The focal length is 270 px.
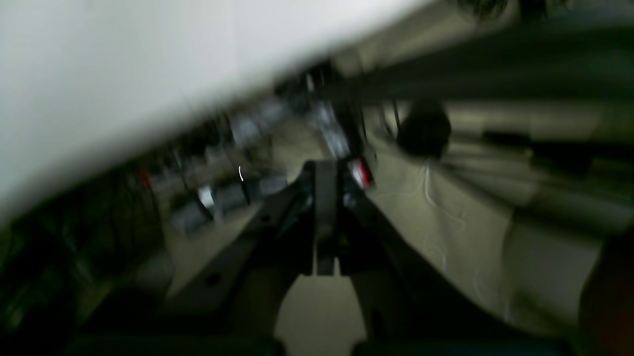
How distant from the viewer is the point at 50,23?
0.10 meters

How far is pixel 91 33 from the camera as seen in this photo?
0.354 ft
